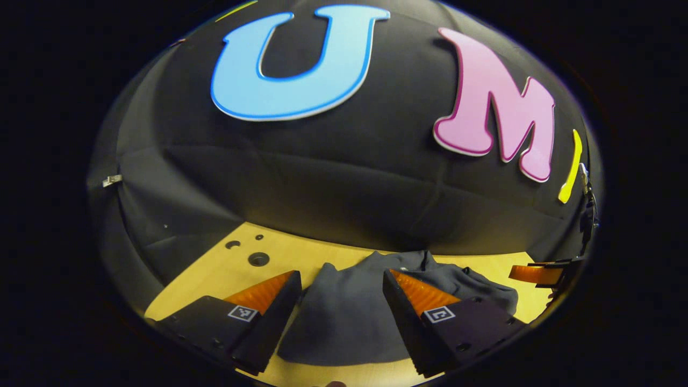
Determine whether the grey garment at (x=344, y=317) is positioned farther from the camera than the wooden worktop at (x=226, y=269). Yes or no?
No.
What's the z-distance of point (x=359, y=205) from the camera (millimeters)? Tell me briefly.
Point (x=359, y=205) has a depth from the camera of 333 mm.
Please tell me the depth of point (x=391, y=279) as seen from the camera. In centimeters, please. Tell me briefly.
Point (x=391, y=279) is at a depth of 12 cm.
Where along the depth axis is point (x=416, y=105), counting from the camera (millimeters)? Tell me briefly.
Relative to the camera, point (x=416, y=105) sits at a depth of 197 mm.
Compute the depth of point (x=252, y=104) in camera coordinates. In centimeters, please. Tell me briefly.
Point (x=252, y=104) lies at roughly 23 cm from the camera.
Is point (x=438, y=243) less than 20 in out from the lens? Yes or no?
Yes.
